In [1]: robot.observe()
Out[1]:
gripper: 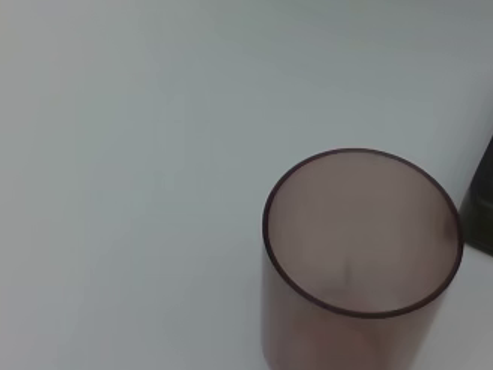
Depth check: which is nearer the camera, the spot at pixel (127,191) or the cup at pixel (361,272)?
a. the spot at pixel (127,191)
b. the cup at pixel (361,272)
b. the cup at pixel (361,272)
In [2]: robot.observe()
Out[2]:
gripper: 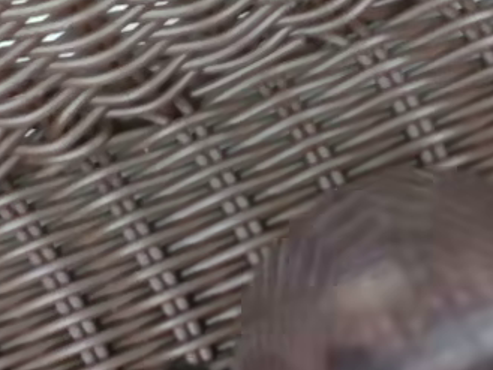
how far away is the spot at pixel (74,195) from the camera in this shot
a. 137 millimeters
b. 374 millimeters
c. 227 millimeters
c. 227 millimeters
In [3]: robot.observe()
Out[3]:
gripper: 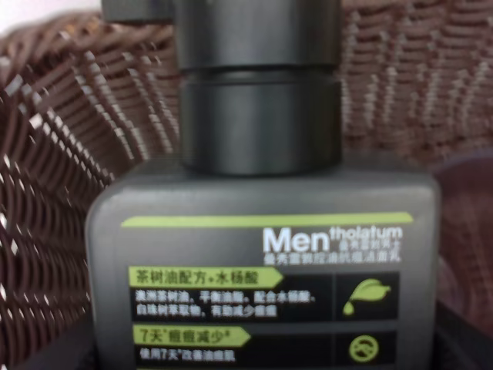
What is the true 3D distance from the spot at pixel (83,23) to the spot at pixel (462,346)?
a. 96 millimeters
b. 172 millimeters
b. 172 millimeters
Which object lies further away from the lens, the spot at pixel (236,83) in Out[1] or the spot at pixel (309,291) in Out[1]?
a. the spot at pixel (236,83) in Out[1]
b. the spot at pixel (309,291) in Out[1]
a. the spot at pixel (236,83) in Out[1]
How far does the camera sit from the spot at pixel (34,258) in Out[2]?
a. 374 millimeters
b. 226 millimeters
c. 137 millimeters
b. 226 millimeters
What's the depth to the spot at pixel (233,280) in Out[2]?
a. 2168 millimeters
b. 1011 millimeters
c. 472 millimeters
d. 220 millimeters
d. 220 millimeters
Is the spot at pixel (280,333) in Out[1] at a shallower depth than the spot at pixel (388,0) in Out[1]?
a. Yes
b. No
a. Yes
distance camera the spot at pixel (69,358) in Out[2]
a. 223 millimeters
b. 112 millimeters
a. 223 millimeters
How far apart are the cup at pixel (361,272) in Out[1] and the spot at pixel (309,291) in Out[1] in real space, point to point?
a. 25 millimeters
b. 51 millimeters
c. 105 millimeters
a. 25 millimeters
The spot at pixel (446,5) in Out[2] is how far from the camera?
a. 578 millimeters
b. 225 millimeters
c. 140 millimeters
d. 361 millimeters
b. 225 millimeters
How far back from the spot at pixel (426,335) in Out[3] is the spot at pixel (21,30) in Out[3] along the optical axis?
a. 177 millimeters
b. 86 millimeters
b. 86 millimeters
